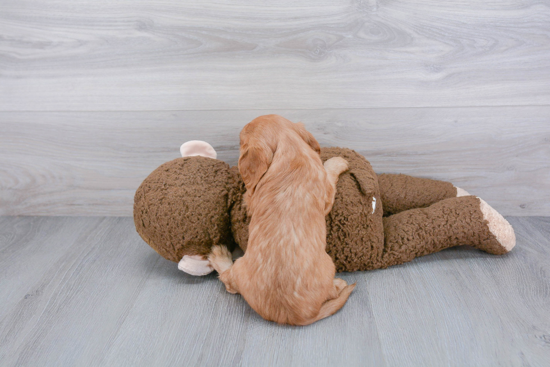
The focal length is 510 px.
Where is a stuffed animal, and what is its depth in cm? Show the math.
Position in the image: (352, 222)
Endpoints: (136, 205), (509, 224)
Size in the image = sqrt((509 - 136)^2 + (224 - 205)^2) = 373 px
Real size ≈ 56.5 cm
Distance = focal length * real size / size in the image = 510 * 56.5 / 373 = 77.3 cm
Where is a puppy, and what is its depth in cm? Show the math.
Position in the image: (284, 226)
Endpoints: (279, 116), (289, 323)
Size in the image = sqrt((289 - 279)^2 + (323 - 116)^2) = 207 px
Real size ≈ 27.4 cm
Distance = focal length * real size / size in the image = 510 * 27.4 / 207 = 67.5 cm
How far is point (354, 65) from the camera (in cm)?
84.1
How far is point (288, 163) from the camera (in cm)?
67.1
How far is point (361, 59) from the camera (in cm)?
83.8
